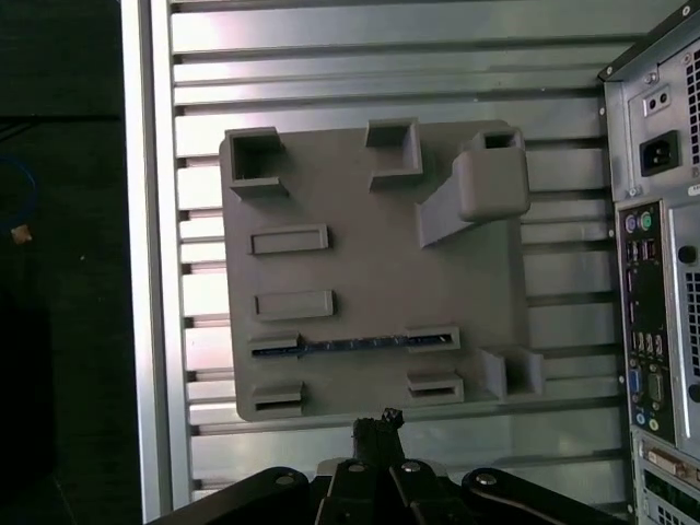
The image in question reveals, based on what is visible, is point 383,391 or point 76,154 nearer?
point 383,391

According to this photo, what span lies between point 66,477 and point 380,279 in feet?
4.066

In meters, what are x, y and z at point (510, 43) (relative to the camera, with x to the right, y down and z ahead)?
(0.126, -0.175, 0.333)

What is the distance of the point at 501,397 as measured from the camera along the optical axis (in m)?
0.279

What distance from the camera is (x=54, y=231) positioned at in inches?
45.43

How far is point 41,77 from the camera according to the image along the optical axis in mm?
1172

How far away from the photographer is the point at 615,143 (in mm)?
320

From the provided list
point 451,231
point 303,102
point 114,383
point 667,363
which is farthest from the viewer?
point 114,383

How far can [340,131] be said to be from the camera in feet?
1.048

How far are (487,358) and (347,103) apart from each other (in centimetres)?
21.3

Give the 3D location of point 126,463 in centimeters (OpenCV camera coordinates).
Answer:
(-58.5, 51.2, 112.8)

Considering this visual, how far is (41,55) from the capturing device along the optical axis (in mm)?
1176

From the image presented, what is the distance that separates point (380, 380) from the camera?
0.314 metres

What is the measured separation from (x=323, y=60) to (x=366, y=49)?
35mm

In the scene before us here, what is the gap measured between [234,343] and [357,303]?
0.306 ft

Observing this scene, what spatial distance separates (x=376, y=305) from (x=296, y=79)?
18.2cm

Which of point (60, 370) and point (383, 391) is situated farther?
point (60, 370)

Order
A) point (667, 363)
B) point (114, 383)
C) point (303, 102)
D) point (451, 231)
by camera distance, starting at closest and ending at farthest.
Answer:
point (451, 231)
point (667, 363)
point (303, 102)
point (114, 383)

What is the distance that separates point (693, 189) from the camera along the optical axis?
0.246 m

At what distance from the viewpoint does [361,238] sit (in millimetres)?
317

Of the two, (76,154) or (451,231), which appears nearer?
(451,231)

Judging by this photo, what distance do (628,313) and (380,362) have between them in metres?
0.182

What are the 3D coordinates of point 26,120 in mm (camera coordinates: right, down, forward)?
(-777, -357, 1035)
